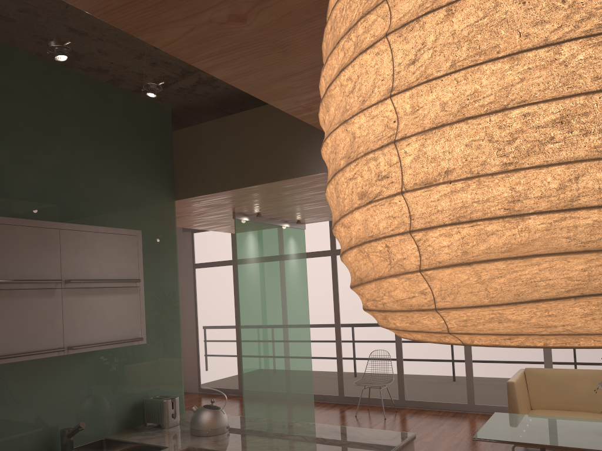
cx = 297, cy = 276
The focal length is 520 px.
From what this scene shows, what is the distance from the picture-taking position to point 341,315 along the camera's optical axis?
27.5 feet

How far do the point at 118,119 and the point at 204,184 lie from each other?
2.54ft

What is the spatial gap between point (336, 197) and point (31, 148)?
3340 mm

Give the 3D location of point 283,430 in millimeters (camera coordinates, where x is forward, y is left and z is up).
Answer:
(3453, 95, -1032)

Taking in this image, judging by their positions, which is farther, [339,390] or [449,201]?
[339,390]

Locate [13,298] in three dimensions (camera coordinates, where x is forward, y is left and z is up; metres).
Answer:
(2.67, 1.46, -0.12)

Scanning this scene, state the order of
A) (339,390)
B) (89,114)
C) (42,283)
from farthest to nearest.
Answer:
(339,390) > (89,114) > (42,283)

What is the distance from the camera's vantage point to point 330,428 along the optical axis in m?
3.45

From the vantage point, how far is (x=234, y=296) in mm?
9502

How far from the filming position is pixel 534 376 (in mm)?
5759

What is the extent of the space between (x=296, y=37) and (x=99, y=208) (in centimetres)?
217

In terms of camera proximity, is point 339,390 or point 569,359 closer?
point 569,359

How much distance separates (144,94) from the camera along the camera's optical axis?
157 inches

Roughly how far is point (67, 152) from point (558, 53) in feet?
11.9

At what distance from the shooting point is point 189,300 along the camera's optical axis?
10.1 m

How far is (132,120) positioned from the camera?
392 cm

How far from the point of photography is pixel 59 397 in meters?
3.27

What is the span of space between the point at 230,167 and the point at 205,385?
6714mm

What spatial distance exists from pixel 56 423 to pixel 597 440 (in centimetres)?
389

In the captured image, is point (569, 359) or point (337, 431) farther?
point (569, 359)

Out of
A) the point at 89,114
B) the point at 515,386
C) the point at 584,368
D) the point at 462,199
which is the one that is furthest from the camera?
the point at 584,368

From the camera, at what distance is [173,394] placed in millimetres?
4096

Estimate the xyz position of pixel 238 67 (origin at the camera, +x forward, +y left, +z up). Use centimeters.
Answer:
(224, 25, 90)
